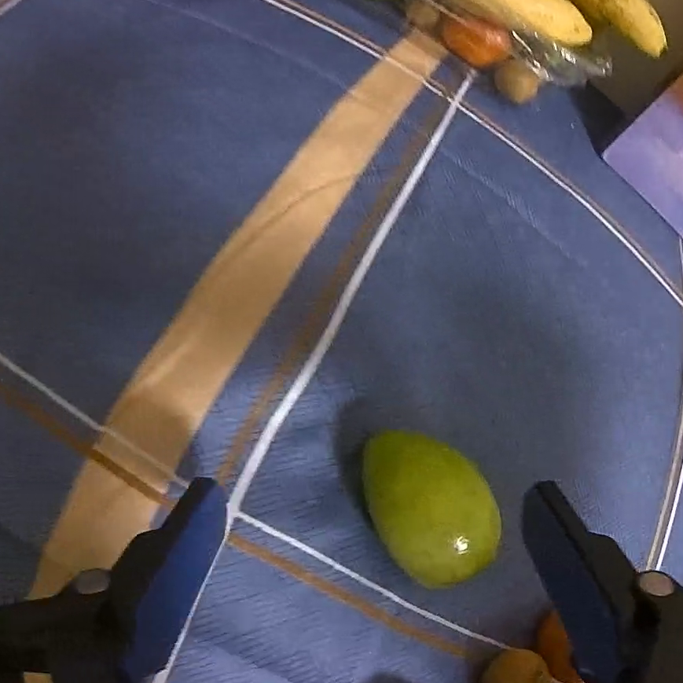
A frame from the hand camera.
Where would you grab the small yellow fruit at [518, 678], its left or right side, to pull it in toward the middle of the image? Answer: left
To crop the small yellow fruit at [518, 678] out of the photo while keeping the green fruit at [431, 504], which edge should you trim from: top or bottom? Answer: bottom
The small yellow fruit at [518, 678] would fall on which page of a book spread, left or right, if the image is printed as-is? Answer: right
